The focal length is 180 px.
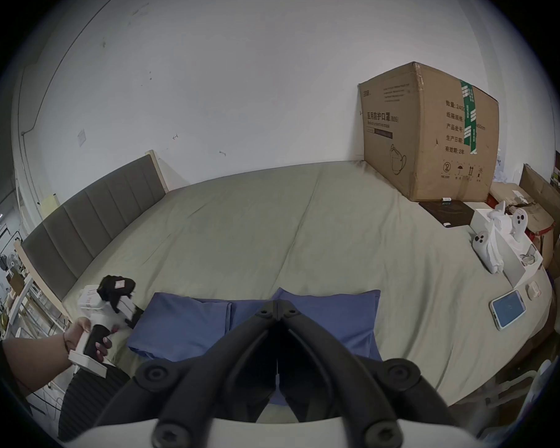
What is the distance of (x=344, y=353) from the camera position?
0.054 m

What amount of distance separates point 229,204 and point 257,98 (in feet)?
2.309

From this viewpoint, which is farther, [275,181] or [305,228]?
[275,181]

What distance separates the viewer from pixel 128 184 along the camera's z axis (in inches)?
33.31

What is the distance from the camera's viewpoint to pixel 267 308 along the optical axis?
95mm

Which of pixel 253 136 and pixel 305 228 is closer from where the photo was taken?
pixel 305 228

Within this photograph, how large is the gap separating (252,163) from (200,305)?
3.249ft

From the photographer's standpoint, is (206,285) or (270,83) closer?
(206,285)

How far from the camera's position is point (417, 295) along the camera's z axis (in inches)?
9.76

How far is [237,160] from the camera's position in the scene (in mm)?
1115

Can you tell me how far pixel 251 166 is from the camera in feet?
3.713

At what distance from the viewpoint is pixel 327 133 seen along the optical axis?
970 mm

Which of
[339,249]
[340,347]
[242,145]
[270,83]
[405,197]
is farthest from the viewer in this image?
[242,145]

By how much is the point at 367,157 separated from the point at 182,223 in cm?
107.2

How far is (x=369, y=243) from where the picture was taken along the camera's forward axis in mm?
391

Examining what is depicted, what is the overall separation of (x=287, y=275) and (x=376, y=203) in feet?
1.330

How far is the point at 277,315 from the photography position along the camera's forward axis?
87mm

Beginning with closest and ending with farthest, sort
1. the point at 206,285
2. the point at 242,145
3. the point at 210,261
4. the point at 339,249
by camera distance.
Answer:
the point at 206,285, the point at 339,249, the point at 210,261, the point at 242,145

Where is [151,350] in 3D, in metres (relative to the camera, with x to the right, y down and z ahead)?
(-0.244, 0.240, 0.213)

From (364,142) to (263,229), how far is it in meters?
0.906

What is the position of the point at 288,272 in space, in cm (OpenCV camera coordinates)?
(1.9, 10.3, 36.1)

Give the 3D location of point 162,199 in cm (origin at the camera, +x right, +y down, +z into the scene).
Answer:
(-83.8, -18.1, 107.0)

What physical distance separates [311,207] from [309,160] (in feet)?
2.026
